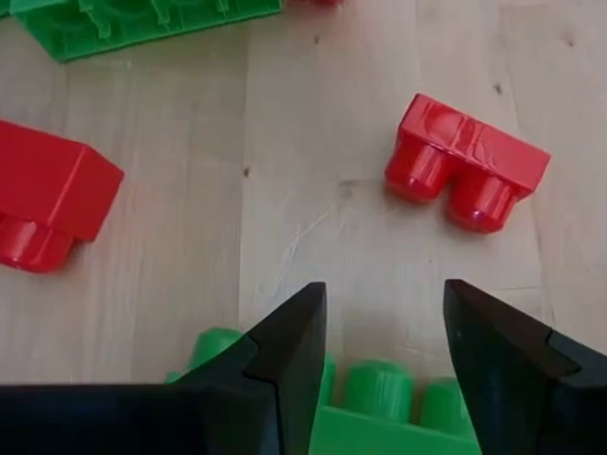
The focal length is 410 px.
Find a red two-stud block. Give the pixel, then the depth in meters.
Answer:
[469,159], 0.167 meters

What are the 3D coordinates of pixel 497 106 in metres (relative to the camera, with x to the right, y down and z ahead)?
(0.101, -0.063, 0.203)

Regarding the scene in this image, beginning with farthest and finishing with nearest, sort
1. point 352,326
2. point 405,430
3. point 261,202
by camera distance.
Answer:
point 261,202, point 352,326, point 405,430

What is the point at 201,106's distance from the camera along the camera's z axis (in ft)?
0.718

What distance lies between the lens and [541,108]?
0.201 meters

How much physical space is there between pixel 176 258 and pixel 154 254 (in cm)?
1.1

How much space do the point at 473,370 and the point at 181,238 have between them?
0.152 m

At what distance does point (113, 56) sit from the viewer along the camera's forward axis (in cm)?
23.3

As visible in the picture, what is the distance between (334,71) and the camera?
8.58 inches

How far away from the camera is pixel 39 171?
0.593 ft

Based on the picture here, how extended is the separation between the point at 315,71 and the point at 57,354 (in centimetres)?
18.3

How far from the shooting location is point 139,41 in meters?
0.229

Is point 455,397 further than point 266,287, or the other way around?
point 266,287

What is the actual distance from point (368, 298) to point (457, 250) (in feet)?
0.155

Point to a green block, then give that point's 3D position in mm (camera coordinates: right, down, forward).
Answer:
(380, 405), at (28, 65, 147)

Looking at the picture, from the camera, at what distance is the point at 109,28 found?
22.1 cm

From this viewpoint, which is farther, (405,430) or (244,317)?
(244,317)

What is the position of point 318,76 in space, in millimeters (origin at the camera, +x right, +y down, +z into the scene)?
(8, -80, 218)

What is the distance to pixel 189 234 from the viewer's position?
0.200 m
